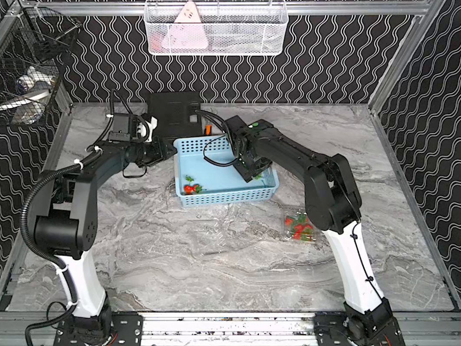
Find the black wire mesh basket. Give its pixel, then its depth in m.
(18, 84), 0.851 m
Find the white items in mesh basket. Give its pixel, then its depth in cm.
(33, 88), 87.6 cm
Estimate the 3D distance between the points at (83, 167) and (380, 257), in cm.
79.9
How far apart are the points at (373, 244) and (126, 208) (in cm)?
71.0
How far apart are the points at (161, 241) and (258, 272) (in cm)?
27.5
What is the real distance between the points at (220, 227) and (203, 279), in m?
0.149
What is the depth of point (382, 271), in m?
0.848
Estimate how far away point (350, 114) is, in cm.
120.4
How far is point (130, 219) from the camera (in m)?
0.940
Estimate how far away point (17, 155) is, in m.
0.954
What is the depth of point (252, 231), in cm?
91.7
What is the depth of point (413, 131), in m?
1.037
